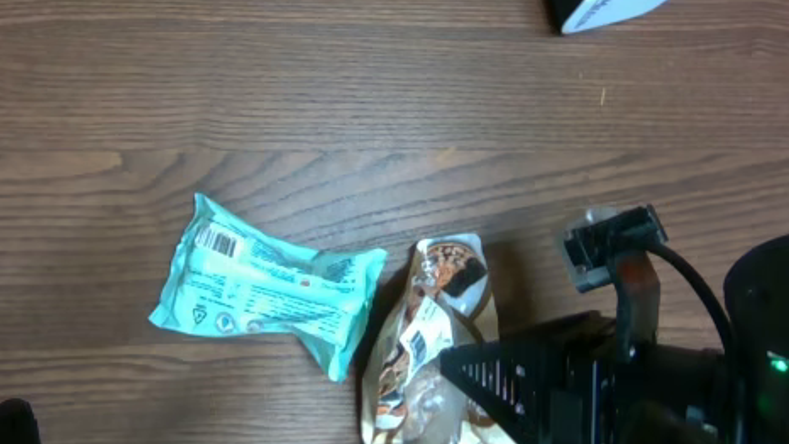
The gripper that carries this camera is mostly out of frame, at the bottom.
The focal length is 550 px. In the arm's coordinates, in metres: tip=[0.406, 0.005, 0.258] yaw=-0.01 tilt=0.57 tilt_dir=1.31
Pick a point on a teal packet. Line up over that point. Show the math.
Teal packet: pixel (253, 285)
Where the gripper would land: (255, 331)
Offset right in the picture ≈ -0.001 m
Offset up in the picture ≈ 0.027 m
Picture right, in the arm's axes = (cos(yaw), sin(yaw)) = (cos(-0.01), sin(-0.01)) = (1.000, -0.010)
Picture up, in the arm's axes = (-sin(yaw), cos(yaw)) = (0.010, 1.000)
Move = offset right × picture right + offset up × picture up = -0.001 × (1.000, -0.010) + 0.027 × (0.010, 1.000) = (-0.001, 0.027) m
Goal = tip + move = (0.406, 0.005) + (-0.001, 0.027) = (0.405, 0.032) m
Distance to move = √((-0.001)² + 0.027²) = 0.027 m
Lined up already (within 0.02 m)? 0.027 ≥ 0.02, so no
